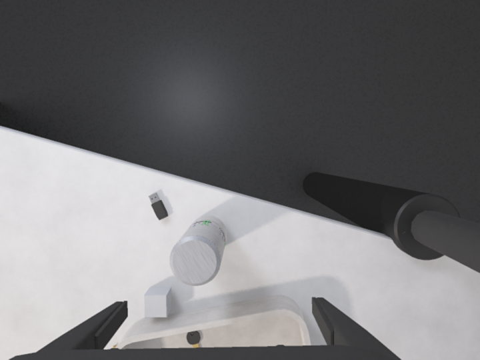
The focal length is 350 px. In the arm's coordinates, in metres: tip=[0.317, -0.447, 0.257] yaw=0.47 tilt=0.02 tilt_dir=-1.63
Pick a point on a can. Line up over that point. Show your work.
Can: at (199, 251)
Spot straight below the gripper: (237, 200)
Offset right in the picture ≈ -0.037 m
Offset up in the picture ≈ -0.036 m
Picture right, in the arm's axes = (cos(yaw), sin(yaw)) = (cos(0.47), sin(0.47)) = (0.892, 0.453)
Picture up, in the arm's axes = (-sin(yaw), cos(yaw)) = (-0.453, 0.892)
Move = offset right * picture right + offset up * picture up = -0.037 * (0.892, 0.453) + (-0.036) * (-0.453, 0.892) = (-0.017, -0.049) m
New position = tip + move = (0.317, -0.447) + (-0.017, -0.049) = (0.300, -0.496) m
Distance to move = sqrt((-0.017)^2 + (-0.049)^2) = 0.052 m
Lined up before the move (within 0.02 m)? 0.052 >= 0.02, so no
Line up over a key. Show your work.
Key: at (193, 339)
Spot straight below the gripper: (237, 200)
Offset right in the picture ≈ -0.068 m
Offset up in the picture ≈ -0.195 m
Picture right, in the arm's axes = (cos(yaw), sin(yaw)) = (cos(0.47), sin(0.47)) = (0.892, 0.453)
Picture up, in the arm's axes = (-sin(yaw), cos(yaw)) = (-0.453, 0.892)
Move = offset right * picture right + offset up * picture up = -0.068 * (0.892, 0.453) + (-0.195) * (-0.453, 0.892) = (0.028, -0.205) m
New position = tip + move = (0.317, -0.447) + (0.028, -0.205) = (0.345, -0.652) m
Distance to move = sqrt(0.028^2 + (-0.205)^2) = 0.207 m
Lined up before the move (within 0.02 m)? 0.207 >= 0.02, so no
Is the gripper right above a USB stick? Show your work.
USB stick: at (158, 207)
Spot straight below the gripper: (237, 200)
Offset right in the picture ≈ -0.110 m
Offset up in the picture ≈ -0.006 m
Picture right, in the arm's axes = (cos(yaw), sin(yaw)) = (cos(0.47), sin(0.47)) = (0.892, 0.453)
Picture up, in the arm's axes = (-sin(yaw), cos(yaw)) = (-0.453, 0.892)
Move = offset right * picture right + offset up * picture up = -0.110 * (0.892, 0.453) + (-0.006) * (-0.453, 0.892) = (-0.095, -0.055) m
New position = tip + move = (0.317, -0.447) + (-0.095, -0.055) = (0.222, -0.502) m
Distance to move = sqrt((-0.095)^2 + (-0.055)^2) = 0.110 m
Lined up (within 0.02 m)? 0.110 >= 0.02, so no
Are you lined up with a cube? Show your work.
Cube: at (157, 302)
Spot straight below the gripper: (237, 200)
Offset right in the picture ≈ -0.110 m
Offset up in the picture ≈ -0.131 m
Picture right, in the arm's axes = (cos(yaw), sin(yaw)) = (cos(0.47), sin(0.47)) = (0.892, 0.453)
Picture up, in the arm's axes = (-sin(yaw), cos(yaw)) = (-0.453, 0.892)
Move = offset right * picture right + offset up * picture up = -0.110 * (0.892, 0.453) + (-0.131) * (-0.453, 0.892) = (-0.039, -0.167) m
New position = tip + move = (0.317, -0.447) + (-0.039, -0.167) = (0.278, -0.614) m
Distance to move = sqrt((-0.039)^2 + (-0.167)^2) = 0.171 m
Lined up (within 0.02 m)? 0.171 >= 0.02, so no
